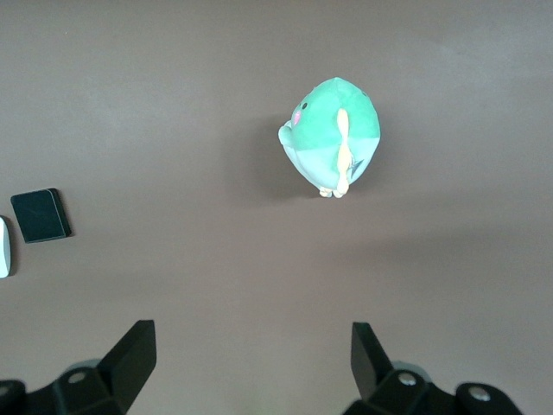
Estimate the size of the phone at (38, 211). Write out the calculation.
Real size: about 8.4 cm
Edges: (32, 191), (48, 239)
Size in the image = sqrt((48 - 32)^2 + (239 - 191)^2) = 51 px
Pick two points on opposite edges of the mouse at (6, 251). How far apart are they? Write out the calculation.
Real size: about 9.5 cm
Edges: (6, 224), (6, 277)
Size in the image = 277 - 224 = 53 px
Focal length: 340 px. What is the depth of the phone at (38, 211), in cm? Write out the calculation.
Depth = focal length * real size / size in the image = 340 * 8.4 / 51 = 56.0 cm
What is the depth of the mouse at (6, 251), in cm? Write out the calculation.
Depth = focal length * real size / size in the image = 340 * 9.5 / 53 = 60.9 cm
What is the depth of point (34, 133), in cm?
54.0
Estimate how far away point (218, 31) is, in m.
0.509
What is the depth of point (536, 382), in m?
0.627
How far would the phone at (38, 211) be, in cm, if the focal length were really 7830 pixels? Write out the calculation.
Depth = focal length * real size / size in the image = 7830 * 8.4 / 51 = 1289.6 cm
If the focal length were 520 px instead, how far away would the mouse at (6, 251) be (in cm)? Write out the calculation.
Depth = focal length * real size / size in the image = 520 * 9.5 / 53 = 93.2 cm
